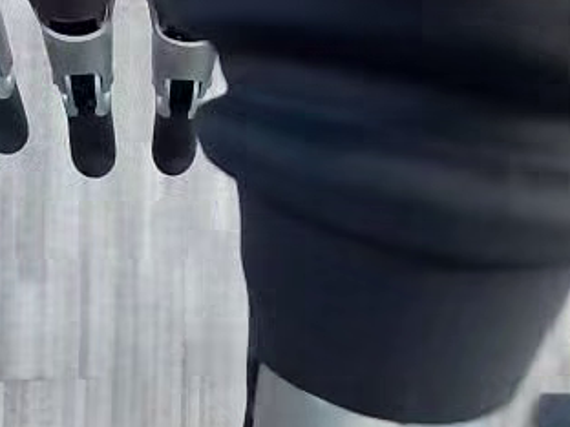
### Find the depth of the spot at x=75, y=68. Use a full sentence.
In camera coordinates, the spot at x=75, y=68 has a depth of 15.3 centimeters.

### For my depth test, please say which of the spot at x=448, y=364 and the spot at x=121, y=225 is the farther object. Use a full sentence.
Seen from the camera, of the spot at x=448, y=364 and the spot at x=121, y=225 the further one is the spot at x=121, y=225.

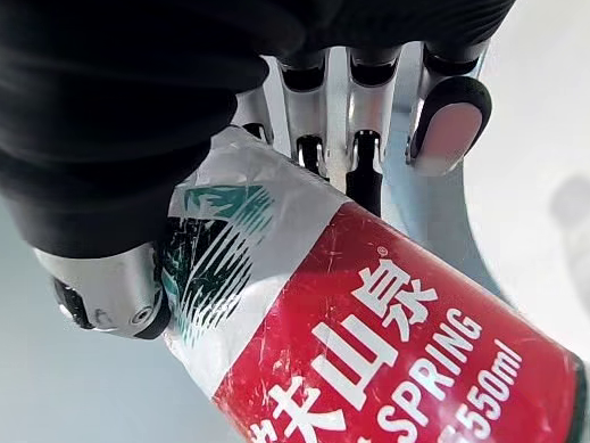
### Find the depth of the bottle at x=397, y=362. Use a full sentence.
In camera coordinates, the bottle at x=397, y=362 has a depth of 7.6 centimeters.

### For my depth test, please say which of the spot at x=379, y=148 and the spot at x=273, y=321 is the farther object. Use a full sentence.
Seen from the camera, of the spot at x=379, y=148 and the spot at x=273, y=321 the further one is the spot at x=379, y=148.

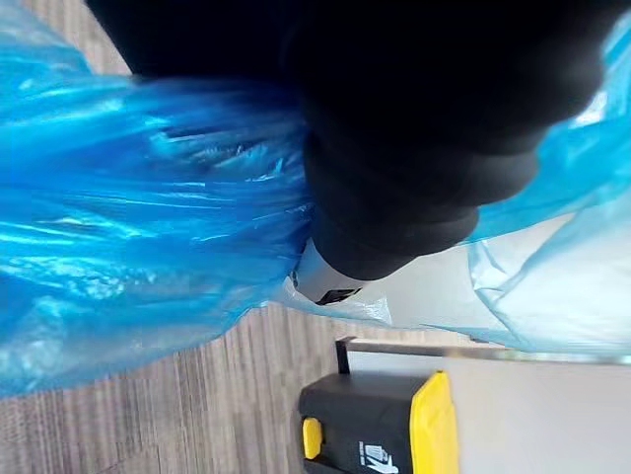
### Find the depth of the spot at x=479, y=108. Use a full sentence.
In camera coordinates, the spot at x=479, y=108 has a depth of 6.3 centimeters.

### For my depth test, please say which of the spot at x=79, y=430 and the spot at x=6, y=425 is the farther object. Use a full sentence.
Seen from the camera, of the spot at x=79, y=430 and the spot at x=6, y=425 the further one is the spot at x=79, y=430.

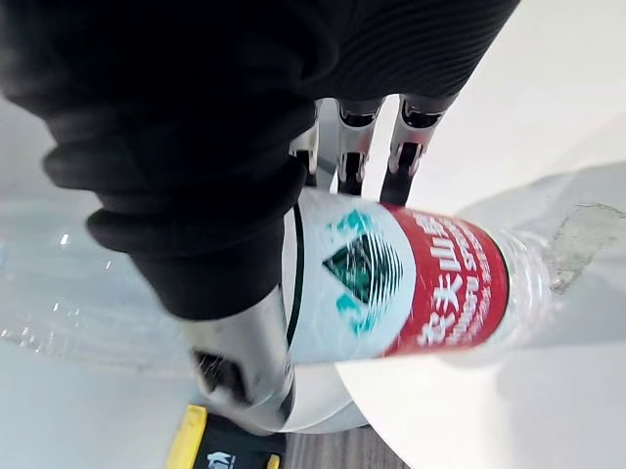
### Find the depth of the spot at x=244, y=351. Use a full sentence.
In camera coordinates, the spot at x=244, y=351 has a depth of 7.3 centimeters.

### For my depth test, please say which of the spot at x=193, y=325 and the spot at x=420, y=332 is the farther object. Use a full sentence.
Seen from the camera, of the spot at x=193, y=325 and the spot at x=420, y=332 the further one is the spot at x=420, y=332.

